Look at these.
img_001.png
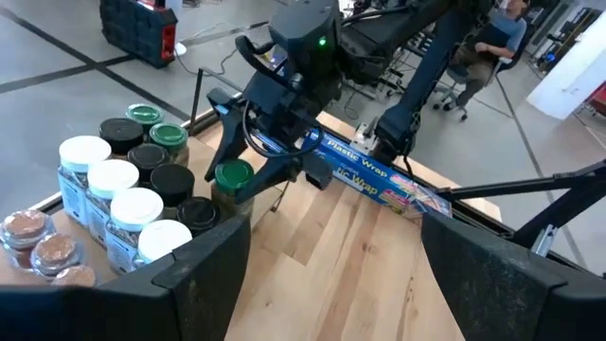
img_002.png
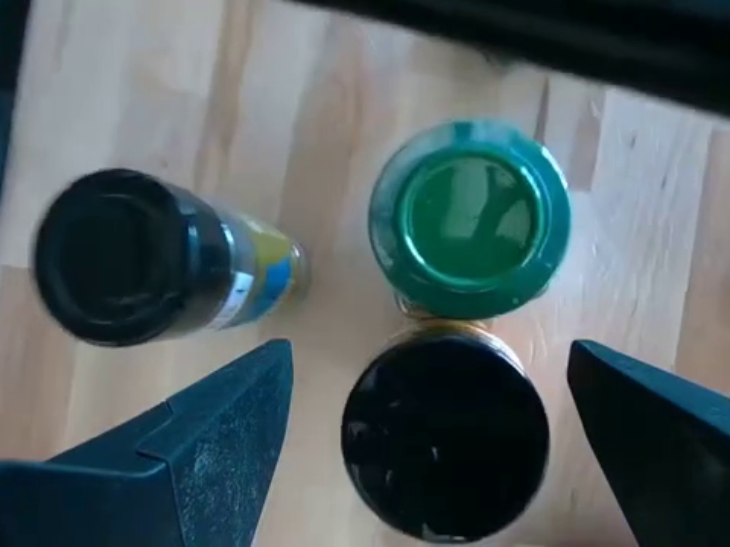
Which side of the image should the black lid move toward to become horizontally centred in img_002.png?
right

